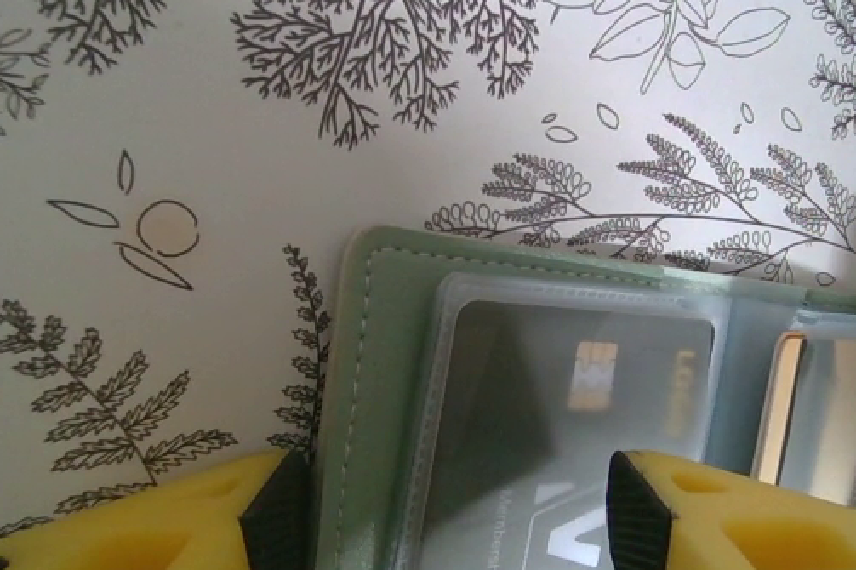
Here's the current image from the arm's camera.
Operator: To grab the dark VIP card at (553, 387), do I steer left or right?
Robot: Relative to my fingers, the dark VIP card at (553, 387) is on my right.
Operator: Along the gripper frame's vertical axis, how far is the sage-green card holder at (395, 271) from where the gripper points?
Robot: In the tool frame, the vertical correction needed to align with the sage-green card holder at (395, 271) is 1.0in up.
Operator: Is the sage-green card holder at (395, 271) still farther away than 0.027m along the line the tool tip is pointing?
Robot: No.
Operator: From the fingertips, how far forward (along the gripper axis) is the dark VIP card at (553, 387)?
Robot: The fingertips would come level with the dark VIP card at (553, 387) after a forward move of 0.5in.
